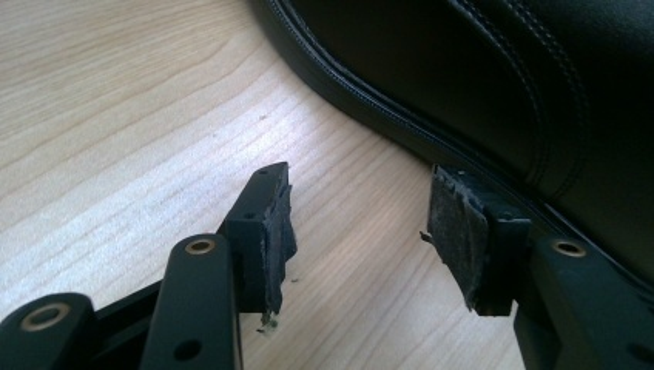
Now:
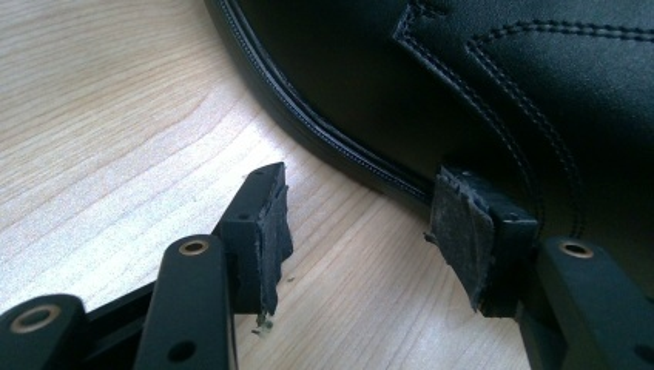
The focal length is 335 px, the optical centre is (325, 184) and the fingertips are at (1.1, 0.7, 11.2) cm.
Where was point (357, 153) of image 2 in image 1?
[370, 97]
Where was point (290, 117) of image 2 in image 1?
[307, 63]
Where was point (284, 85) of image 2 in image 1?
[302, 29]
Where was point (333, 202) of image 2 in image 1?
[345, 148]
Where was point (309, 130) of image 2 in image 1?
[325, 74]
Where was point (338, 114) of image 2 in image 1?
[354, 58]
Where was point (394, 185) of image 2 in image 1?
[404, 130]
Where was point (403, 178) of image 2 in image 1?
[420, 123]
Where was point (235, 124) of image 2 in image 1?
[252, 69]
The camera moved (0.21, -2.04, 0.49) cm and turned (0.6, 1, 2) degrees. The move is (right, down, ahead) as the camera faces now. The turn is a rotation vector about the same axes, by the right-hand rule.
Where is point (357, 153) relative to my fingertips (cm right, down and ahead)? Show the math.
Same point in image 1: (370, 97)
Lens distortion: small
Corrected for the turn = (370, 97) rotated by (-0.6, -1, -2) degrees = (361, 100)
Shift in y = 100 − 153 = -53 px
Pixels from centre = 100 − 184 = -84 px
Depth = (focal length × move down − pixels from centre × move ahead) ÷ shift = (335 × (-2.04) − (-84) × 0.49) ÷ (-53) = (-683.4 − (-41.16)) ÷ (-53) = -642.24 ÷ (-53) = 12.1 cm
Right of the camera = (x − centre x) × depth ÷ focal length = (357 − 325) × 12.1 ÷ 335 = 1.2 cm
Down from the camera = (y − centre y) × depth ÷ focal length = (153 − 184) × 12.1 ÷ 335 = -1.1 cm
From the fingertips = (right, down, depth) − fingertips = (1.2, -1.1, 12.1) − (1.1, 0.7, 11.2) = (0.1, -1.8, 0.9) cm
If I closed now, would that point be between the fingertips? maybe
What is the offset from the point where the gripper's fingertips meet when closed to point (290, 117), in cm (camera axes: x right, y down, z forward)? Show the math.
Same point in image 1: (307, 63)
Lens distortion: small
Corrected for the turn = (307, 63) rotated by (-0.6, -1, -2) degrees = (297, 68)
Shift in y = 68 − 117 = -49 px
Pixels from centre = 68 − 184 = -116 px
Depth = (focal length × move down − pixels from centre × move ahead) ÷ shift = (335 × (-2.04) − (-116) × 0.49) ÷ (-49) = (-683.4 − (-56.84)) ÷ (-49) = -626.56 ÷ (-49) = 12.8 cm
Right of the camera = (x − centre x) × depth ÷ focal length = (290 − 325) × 12.8 ÷ 335 = -1.3 cm
Down from the camera = (y − centre y) × depth ÷ focal length = (117 − 184) × 12.8 ÷ 335 = -2.6 cm
From the fingertips = (right, down, depth) − fingertips = (-1.3, -2.6, 12.8) − (1.1, 0.7, 11.2) = (-2.4, -3.3, 1.6) cm
If I closed now, would that point be between the fingertips? no
